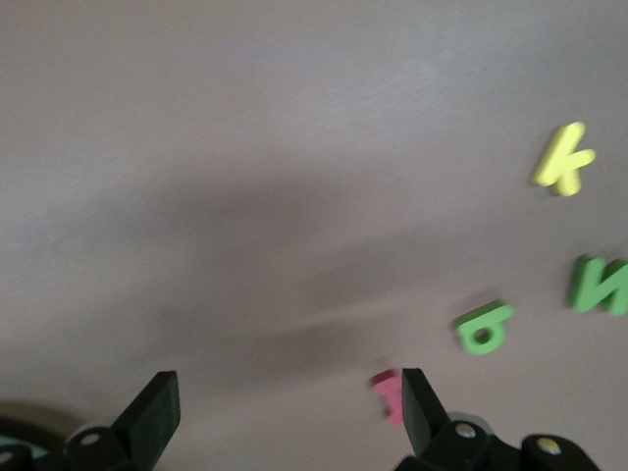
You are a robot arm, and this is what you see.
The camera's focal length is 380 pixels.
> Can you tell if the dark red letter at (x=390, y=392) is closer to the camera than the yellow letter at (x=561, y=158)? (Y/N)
N
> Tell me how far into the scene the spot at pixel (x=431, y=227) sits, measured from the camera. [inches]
about 8.4 in
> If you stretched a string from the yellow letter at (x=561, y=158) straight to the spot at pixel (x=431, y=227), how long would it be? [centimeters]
about 7.5 cm
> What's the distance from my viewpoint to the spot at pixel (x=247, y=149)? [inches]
about 8.0 in
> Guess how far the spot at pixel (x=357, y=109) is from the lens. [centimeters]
about 19.8 cm
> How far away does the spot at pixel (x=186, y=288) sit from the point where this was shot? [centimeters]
about 22.0 cm
